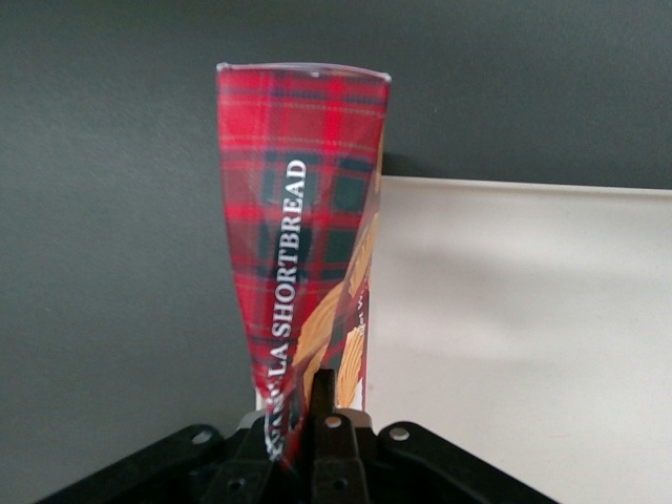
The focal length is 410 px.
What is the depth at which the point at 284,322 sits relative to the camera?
9.3 centimetres

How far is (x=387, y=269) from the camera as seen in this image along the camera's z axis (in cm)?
24.4

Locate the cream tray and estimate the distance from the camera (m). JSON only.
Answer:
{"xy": [524, 316], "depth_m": 0.251}

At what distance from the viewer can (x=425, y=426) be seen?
0.852 feet

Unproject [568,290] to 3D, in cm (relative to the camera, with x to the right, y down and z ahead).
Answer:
(14.1, 2.0, 24.9)

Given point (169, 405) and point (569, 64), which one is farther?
point (169, 405)

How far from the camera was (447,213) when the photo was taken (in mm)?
240

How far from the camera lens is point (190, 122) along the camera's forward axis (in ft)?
0.751

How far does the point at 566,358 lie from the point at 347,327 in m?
0.176

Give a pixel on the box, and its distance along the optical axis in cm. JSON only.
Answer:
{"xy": [299, 211], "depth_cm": 9.1}

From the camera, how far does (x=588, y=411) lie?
261mm

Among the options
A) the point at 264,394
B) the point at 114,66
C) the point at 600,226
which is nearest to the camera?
the point at 264,394

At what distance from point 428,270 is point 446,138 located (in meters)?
0.078

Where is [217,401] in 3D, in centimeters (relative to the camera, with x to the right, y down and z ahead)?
(-7.5, 9.0, 25.2)

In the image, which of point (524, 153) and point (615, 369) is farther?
point (615, 369)

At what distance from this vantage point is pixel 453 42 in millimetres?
227

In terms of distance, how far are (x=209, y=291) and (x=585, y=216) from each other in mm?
230

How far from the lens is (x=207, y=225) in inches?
9.35

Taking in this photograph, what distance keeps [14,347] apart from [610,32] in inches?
15.45
